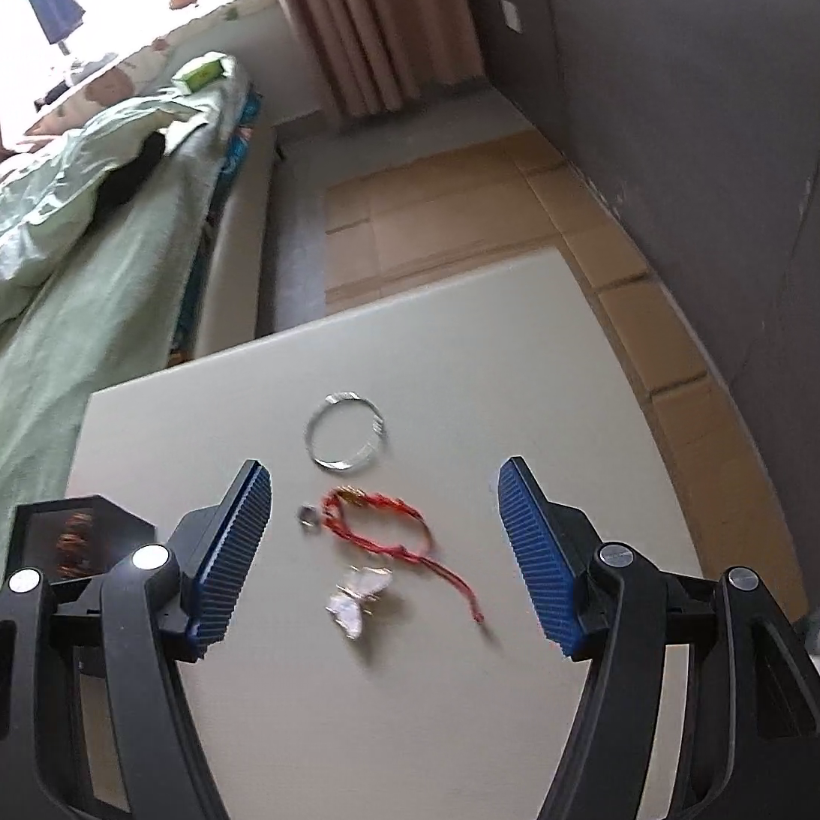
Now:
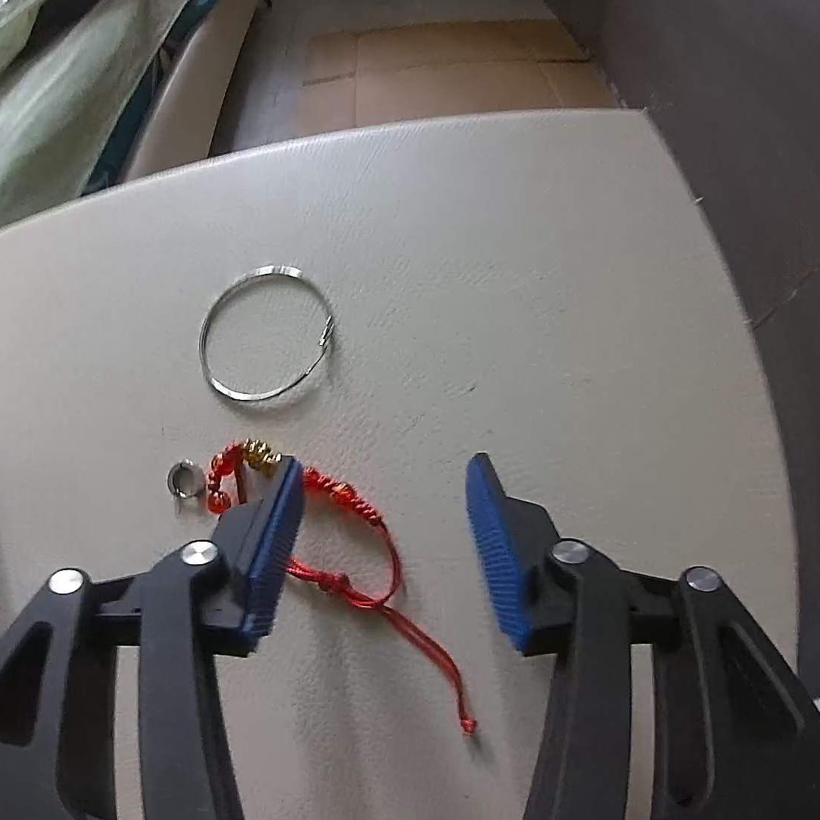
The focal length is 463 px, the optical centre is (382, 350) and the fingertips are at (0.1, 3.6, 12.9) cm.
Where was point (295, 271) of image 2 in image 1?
[356, 395]
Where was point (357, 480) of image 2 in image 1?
[407, 497]
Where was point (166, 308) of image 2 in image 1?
[273, 424]
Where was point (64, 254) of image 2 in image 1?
[193, 397]
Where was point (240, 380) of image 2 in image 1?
[332, 458]
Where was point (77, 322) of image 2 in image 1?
[213, 438]
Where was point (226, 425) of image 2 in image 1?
[328, 482]
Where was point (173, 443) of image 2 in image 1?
[295, 497]
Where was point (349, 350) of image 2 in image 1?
[393, 434]
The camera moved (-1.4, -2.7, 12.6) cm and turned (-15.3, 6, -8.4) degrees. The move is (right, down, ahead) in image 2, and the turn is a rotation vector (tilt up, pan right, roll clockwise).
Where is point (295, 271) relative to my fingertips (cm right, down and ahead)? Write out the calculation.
In image 1: (356, 395)
Lens distortion: too large to triangulate
Depth by eye ≈ 16.8 cm
Right of the camera = (x − centre x) × depth ÷ focal length = (295 − 382) × 16.8 ÷ 463 = -3.2 cm
Down from the camera = (y − centre y) × depth ÷ focal length = (271 − 350) × 16.8 ÷ 463 = -2.9 cm
Offset = (right, down, depth) − fingertips = (-3.2, -2.9, 16.8) − (0.1, 3.6, 12.9) = (-3.3, -6.5, 3.9) cm
Between the fingers? no
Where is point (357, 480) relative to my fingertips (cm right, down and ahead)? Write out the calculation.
In image 1: (407, 497)
Lens distortion: small
Corrected for the turn = (407, 497) rotated by (15.3, -6, 8.4) degrees = (346, 368)
Disparity in y = 368 − 480 = -112 px
Pixels from centre = 368 − 350 = 18 px
Depth = (focal length × move down − pixels from centre × move ahead) ÷ disparity = (463 × (-2.7) − 18 × 12.6) ÷ (-112) = (-1250.1 − 226.8) ÷ (-112) = -1476.9 ÷ (-112) = 13.2 cm
Right of the camera = (x − centre x) × depth ÷ focal length = (357 − 382) × 13.2 ÷ 463 = -0.7 cm
Down from the camera = (y − centre y) × depth ÷ focal length = (480 − 350) × 13.2 ÷ 463 = 3.7 cm
Offset = (right, down, depth) − fingertips = (-0.7, 3.7, 13.2) − (0.1, 3.6, 12.9) = (-0.8, 0.1, 0.3) cm
Between the fingers? yes
